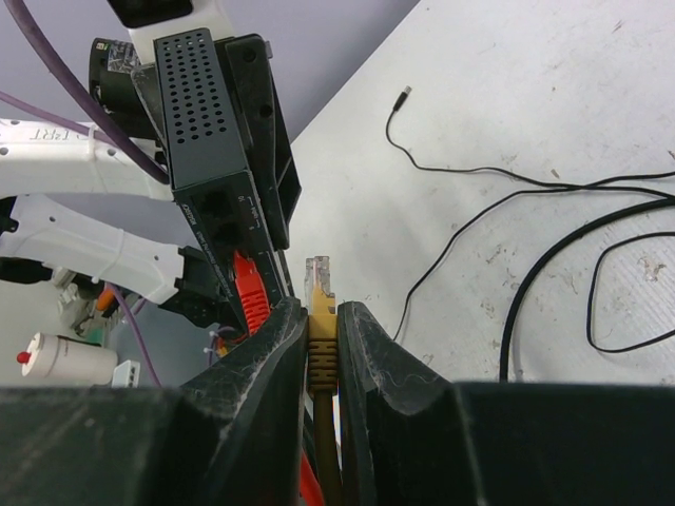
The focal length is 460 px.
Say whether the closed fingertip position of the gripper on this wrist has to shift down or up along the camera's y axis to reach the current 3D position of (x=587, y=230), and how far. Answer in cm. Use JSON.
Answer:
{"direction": "up", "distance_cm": 3.7}

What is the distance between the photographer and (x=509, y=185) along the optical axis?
1.508 ft

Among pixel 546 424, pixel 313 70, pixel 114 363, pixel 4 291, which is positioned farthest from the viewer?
pixel 4 291

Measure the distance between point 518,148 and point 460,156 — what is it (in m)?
0.068

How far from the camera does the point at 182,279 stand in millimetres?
572

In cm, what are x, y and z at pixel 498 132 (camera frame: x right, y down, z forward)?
(17.3, -13.0, 49.2)

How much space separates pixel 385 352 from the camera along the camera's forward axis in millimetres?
96

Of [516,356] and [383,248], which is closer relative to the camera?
[516,356]

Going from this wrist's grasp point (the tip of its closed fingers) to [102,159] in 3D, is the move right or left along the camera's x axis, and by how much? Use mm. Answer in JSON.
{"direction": "left", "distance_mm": 194}

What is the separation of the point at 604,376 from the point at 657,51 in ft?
0.945

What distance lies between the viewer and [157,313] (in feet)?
3.067

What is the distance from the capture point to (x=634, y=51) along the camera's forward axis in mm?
416

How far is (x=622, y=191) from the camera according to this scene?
1.251ft

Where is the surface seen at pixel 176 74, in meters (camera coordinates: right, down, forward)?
(-0.066, -0.073, 0.186)

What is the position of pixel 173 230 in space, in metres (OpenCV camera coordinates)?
(-0.325, -0.045, 0.901)

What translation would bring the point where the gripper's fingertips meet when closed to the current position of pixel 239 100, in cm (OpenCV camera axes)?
(-5.1, -10.6, 11.5)

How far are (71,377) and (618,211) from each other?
0.976 metres

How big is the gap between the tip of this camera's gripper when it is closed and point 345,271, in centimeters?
43.7

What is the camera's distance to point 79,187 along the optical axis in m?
0.402

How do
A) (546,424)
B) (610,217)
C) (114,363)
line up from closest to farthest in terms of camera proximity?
(546,424)
(610,217)
(114,363)

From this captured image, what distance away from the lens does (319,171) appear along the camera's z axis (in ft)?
2.312

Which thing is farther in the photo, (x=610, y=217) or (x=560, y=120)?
(x=560, y=120)

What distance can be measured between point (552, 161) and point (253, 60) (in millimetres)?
307

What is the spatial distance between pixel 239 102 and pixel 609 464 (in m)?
0.266

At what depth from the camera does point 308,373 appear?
0.391 ft

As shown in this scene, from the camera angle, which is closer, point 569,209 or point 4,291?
point 569,209

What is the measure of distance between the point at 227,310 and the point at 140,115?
351 millimetres
